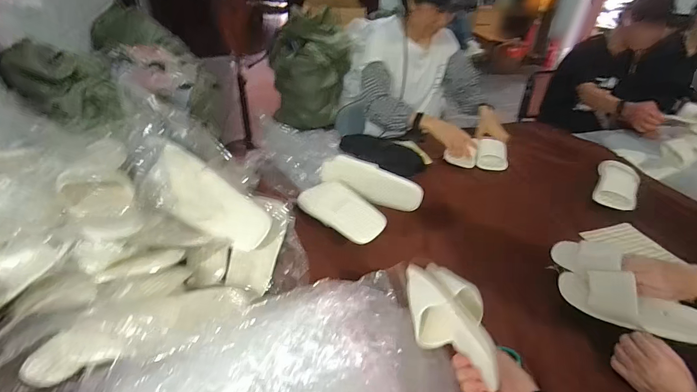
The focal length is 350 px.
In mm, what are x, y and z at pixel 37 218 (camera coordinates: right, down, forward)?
(-482, 35, 575)

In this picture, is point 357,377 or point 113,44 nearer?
point 357,377

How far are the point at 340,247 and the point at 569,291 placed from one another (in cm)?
46.9

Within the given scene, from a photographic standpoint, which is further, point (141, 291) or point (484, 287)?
point (484, 287)

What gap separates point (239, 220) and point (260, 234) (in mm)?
48

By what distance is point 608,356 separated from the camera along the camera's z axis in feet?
1.85

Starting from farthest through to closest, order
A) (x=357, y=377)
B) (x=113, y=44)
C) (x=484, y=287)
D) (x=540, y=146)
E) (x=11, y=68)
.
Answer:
1. (x=113, y=44)
2. (x=11, y=68)
3. (x=540, y=146)
4. (x=484, y=287)
5. (x=357, y=377)

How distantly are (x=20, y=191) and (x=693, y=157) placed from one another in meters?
1.80

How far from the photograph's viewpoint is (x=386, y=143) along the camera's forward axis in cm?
111.9

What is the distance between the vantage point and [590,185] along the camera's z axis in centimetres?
96.7

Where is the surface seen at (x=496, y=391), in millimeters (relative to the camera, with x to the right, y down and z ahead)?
(186, 246, 424)

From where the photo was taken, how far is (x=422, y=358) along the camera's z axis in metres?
0.52

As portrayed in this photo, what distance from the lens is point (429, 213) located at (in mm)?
884

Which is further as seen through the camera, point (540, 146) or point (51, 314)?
point (540, 146)

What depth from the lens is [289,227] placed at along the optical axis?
2.423 feet

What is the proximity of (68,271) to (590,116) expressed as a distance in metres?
2.12

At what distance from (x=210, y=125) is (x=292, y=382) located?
7.607ft

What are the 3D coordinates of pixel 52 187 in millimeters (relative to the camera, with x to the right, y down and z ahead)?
(-484, -12, 607)

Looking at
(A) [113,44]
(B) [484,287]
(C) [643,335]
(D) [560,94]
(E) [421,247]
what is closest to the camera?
(C) [643,335]

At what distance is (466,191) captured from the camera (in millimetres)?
1023

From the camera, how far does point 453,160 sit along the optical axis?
3.626 ft

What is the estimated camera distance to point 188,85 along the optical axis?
239.4 cm

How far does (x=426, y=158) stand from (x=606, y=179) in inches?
20.44
